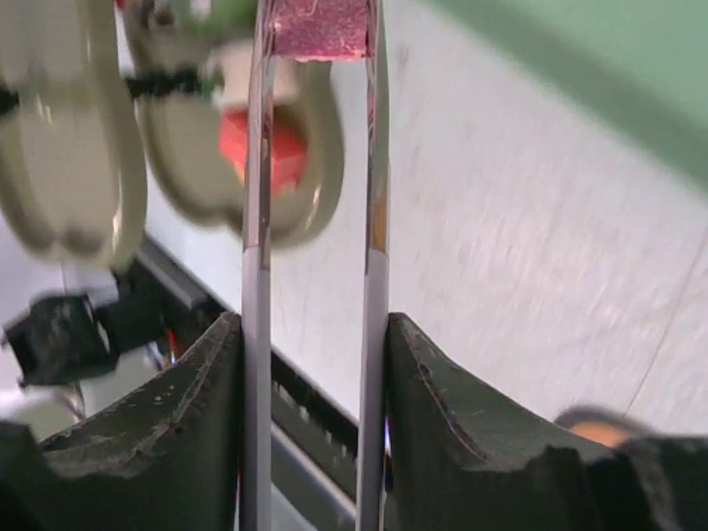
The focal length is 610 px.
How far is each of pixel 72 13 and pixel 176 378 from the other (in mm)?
256

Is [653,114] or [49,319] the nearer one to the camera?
[653,114]

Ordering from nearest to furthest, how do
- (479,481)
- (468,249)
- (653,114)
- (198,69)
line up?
(479,481) → (653,114) → (468,249) → (198,69)

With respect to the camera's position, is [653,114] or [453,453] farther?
[653,114]

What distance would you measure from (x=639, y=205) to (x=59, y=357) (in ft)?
1.62

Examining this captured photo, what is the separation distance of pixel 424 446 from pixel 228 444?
0.137 feet

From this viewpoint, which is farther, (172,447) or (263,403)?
(263,403)

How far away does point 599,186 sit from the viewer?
27.3cm

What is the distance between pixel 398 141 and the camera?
1.143 feet

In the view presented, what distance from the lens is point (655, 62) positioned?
238 mm

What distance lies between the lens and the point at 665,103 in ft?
0.79

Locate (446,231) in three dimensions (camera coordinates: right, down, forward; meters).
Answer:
(0.051, -0.020, 0.344)

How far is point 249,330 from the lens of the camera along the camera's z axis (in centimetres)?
12.6

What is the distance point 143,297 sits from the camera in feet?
2.05

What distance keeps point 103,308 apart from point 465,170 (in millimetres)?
434

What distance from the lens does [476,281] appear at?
1.110ft

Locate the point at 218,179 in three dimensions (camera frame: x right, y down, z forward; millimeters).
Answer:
(-110, -70, 484)

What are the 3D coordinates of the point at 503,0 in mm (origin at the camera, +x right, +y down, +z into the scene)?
(67, -120, 273)

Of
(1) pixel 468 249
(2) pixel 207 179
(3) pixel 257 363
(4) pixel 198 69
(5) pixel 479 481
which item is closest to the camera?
(5) pixel 479 481

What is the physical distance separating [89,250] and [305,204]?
140 millimetres

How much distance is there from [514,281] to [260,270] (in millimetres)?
219

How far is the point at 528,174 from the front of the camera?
0.969 feet

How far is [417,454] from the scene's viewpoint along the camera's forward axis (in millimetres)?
92
